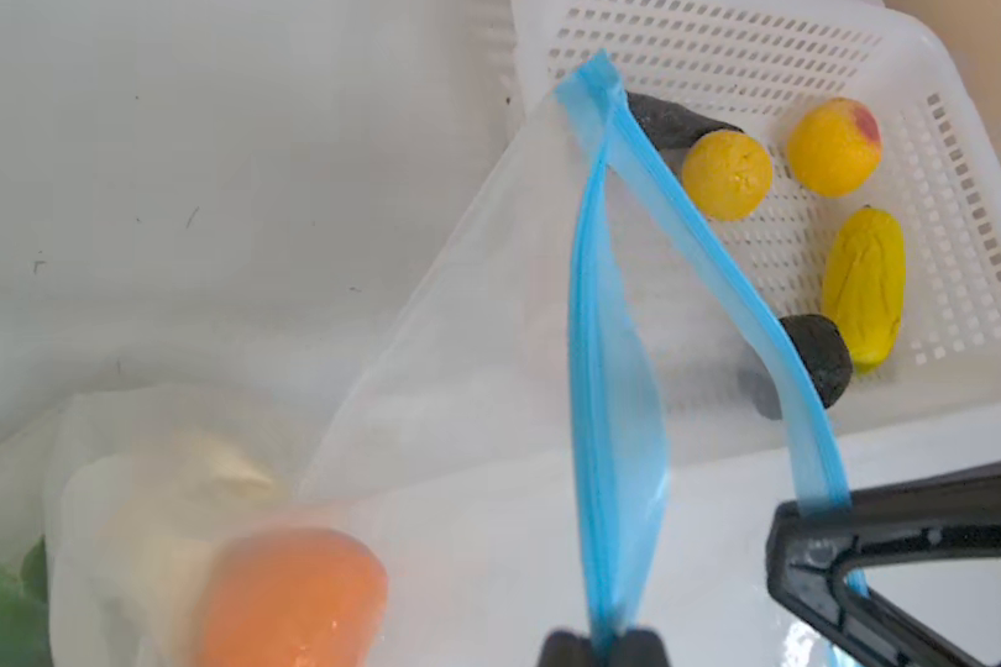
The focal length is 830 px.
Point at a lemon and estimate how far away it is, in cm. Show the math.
Pixel: (726, 172)
Edges: (695, 143), (758, 206)
Size in the image = √((758 − 695)² + (206 − 143)²) = 89 px
Real size ≈ 5.3 cm
Distance from the camera = focal length × real size / size in the image = 830 × 5.3 / 89 = 49.4 cm
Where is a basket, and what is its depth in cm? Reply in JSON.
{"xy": [726, 43], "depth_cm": 52.7}
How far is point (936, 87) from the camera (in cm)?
58.2
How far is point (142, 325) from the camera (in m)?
0.360
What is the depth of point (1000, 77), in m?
0.760
